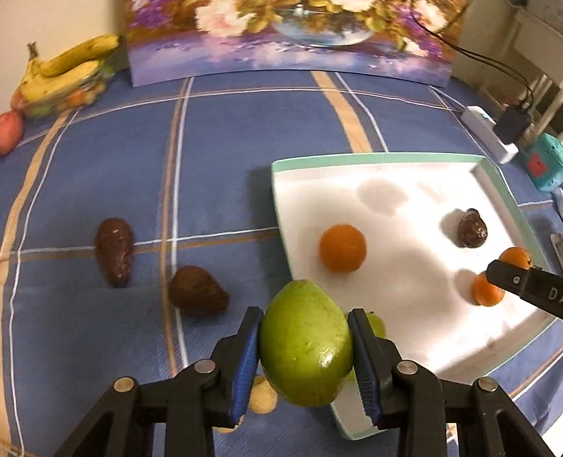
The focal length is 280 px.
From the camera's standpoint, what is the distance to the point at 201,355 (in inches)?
7.11

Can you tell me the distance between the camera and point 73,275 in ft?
0.654

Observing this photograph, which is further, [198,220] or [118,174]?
[118,174]

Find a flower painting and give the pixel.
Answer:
(292,2)

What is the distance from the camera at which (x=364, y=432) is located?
139 millimetres

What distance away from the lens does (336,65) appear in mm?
401

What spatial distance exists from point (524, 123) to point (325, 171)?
1.127 ft

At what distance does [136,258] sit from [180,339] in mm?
81

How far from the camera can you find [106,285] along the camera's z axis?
0.199m

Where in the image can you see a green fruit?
(373,324)

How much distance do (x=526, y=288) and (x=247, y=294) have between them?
200 millimetres

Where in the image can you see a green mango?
[305,341]

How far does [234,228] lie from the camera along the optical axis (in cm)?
23.8

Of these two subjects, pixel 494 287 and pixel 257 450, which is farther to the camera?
pixel 494 287

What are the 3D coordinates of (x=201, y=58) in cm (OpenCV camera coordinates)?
(-12.8, -26.3, 35.6)

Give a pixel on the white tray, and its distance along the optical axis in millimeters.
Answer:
(387,161), 273 millimeters

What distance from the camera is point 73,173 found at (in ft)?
0.851

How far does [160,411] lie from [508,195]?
1.284ft

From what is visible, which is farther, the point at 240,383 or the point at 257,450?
the point at 257,450

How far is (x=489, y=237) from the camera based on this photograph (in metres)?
0.254

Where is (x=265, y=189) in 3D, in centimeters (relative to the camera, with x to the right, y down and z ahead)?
(-1.6, -3.7, 26.2)

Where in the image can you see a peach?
(1, 133)
